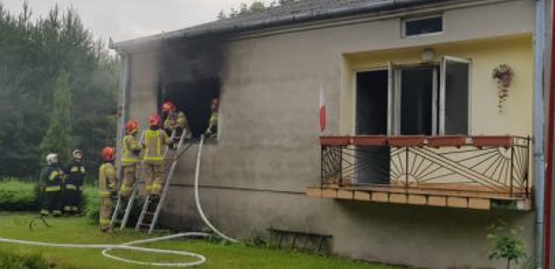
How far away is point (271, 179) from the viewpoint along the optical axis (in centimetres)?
1162

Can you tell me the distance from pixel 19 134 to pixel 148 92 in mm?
23740

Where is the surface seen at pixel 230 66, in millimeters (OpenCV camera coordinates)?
(-880, -1272, 12404)

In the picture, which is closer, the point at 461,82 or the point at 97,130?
the point at 461,82

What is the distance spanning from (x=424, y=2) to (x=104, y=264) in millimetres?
5769

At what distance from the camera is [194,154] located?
12921 mm

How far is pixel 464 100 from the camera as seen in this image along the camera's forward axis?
9914mm

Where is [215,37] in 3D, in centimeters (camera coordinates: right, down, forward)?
(-118, -183, 1259)

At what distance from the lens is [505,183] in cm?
917

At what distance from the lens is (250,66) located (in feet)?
39.7

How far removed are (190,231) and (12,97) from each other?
86.7ft

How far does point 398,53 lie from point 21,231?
7403 millimetres

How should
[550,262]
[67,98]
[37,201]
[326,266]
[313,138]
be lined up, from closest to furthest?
[550,262] < [326,266] < [313,138] < [37,201] < [67,98]

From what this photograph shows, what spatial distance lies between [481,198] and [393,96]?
244 centimetres

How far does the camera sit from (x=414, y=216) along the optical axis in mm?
9916

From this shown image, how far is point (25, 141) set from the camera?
3520cm

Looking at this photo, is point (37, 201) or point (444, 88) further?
point (37, 201)

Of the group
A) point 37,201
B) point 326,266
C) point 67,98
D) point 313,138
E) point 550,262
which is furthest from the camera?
point 67,98

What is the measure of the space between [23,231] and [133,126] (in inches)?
110

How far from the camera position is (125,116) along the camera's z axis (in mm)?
14309

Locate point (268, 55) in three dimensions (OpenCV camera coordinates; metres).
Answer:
(-0.16, -1.40, 11.84)

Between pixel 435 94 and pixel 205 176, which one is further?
pixel 205 176

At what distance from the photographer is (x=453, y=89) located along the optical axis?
999cm
